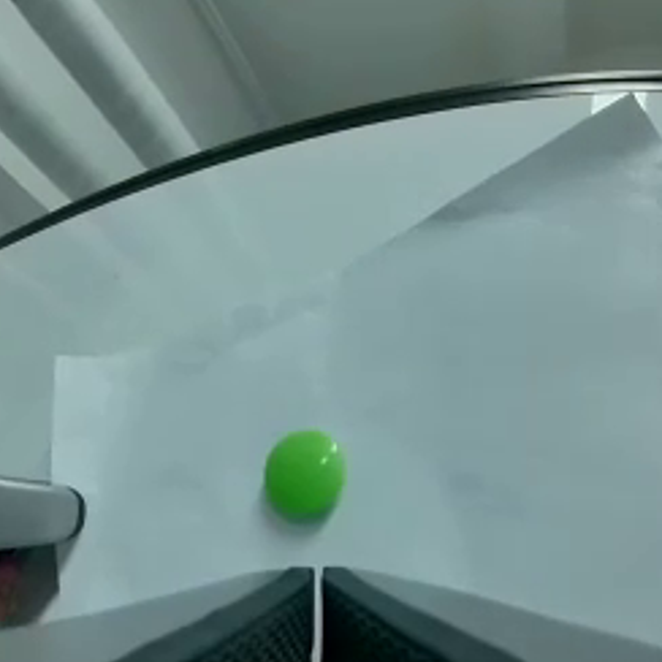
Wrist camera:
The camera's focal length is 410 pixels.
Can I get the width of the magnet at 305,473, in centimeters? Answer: 2.8
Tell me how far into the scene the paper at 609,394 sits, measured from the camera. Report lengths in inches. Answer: 4.6
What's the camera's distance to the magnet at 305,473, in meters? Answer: 0.135
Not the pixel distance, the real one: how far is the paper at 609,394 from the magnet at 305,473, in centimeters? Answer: 10.4
